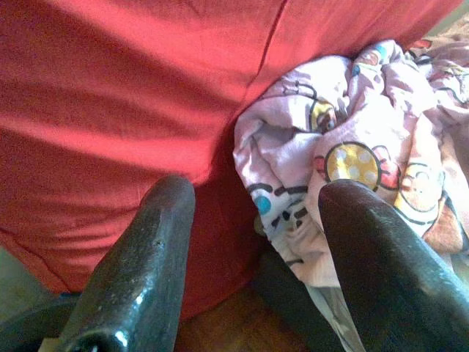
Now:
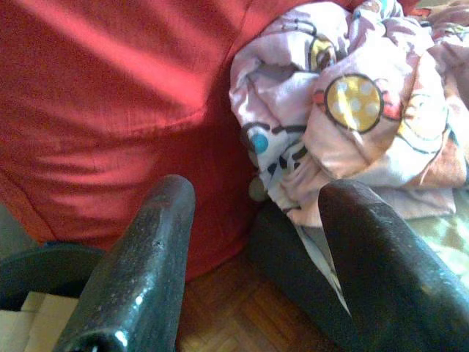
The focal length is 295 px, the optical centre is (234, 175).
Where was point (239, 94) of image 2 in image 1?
[243, 155]
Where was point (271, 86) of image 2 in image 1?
[273, 148]
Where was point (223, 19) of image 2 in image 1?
[227, 100]
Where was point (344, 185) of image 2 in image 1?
on the gripper
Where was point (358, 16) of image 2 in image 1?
[357, 72]
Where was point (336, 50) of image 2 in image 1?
[336, 110]
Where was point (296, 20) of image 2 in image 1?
[297, 83]
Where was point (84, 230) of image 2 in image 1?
hidden
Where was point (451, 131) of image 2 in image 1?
[448, 198]
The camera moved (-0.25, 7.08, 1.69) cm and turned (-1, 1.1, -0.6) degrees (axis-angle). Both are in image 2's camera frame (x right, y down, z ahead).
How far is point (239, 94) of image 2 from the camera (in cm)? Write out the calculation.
Same point in image 1: (243, 155)
Lens distortion: small
With the camera's turn undone = (243, 155) rotated by (1, -1.1, 0.6) degrees = (238, 150)
Disparity in y = 150 − 94 = 56 px
Pixels from centre = 150 − 175 = -25 px
Depth = (focal length × move down − pixels from centre × move ahead) / disparity = (295 × 7.08 − (-25) × 1.69) / 56 = (2088.6 − (-42.25)) / 56 = 2130.85 / 56 = 38.1 cm
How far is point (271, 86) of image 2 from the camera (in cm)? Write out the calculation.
Same point in image 1: (273, 148)
Lens distortion: small
With the camera's turn undone = (273, 148) rotated by (1, -1.1, 0.6) degrees = (268, 143)
Disparity in y = 143 − 86 = 57 px
Pixels from centre = 143 − 175 = -32 px
Depth = (focal length × move down − pixels from centre × move ahead) / disparity = (295 × 7.08 − (-32) × 1.69) / 57 = (2088.6 − (-54.08)) / 57 = 2142.68 / 57 = 37.6 cm
